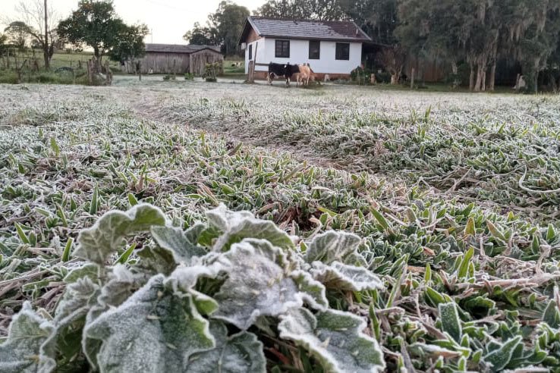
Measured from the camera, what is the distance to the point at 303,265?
3.53 feet

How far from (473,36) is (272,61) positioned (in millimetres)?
13688

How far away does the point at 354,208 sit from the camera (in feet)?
7.55

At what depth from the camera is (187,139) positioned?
4012 mm

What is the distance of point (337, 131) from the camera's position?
493 centimetres

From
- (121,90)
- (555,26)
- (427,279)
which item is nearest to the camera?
(427,279)

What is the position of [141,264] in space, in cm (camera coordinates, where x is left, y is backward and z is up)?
(31, -100, -17)

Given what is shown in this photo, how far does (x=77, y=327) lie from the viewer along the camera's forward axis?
94 centimetres

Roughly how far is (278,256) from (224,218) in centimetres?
14

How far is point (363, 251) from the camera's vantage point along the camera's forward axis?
1609mm

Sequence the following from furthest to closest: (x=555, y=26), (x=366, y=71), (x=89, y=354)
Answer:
(x=366, y=71) > (x=555, y=26) > (x=89, y=354)

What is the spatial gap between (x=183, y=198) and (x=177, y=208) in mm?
267

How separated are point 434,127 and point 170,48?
35414mm

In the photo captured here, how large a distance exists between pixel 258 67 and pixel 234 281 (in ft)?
99.4

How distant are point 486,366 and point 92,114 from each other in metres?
6.29

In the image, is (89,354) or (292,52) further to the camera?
(292,52)

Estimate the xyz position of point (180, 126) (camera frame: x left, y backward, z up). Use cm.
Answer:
(128, -581, 77)

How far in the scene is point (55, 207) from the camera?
2.29 meters

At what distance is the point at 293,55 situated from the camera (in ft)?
99.6

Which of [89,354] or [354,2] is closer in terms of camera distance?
[89,354]

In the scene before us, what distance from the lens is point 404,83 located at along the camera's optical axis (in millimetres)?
27000

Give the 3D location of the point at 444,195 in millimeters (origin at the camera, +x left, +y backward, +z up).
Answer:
(-1153, -3148, -61)

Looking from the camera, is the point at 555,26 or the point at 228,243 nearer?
the point at 228,243
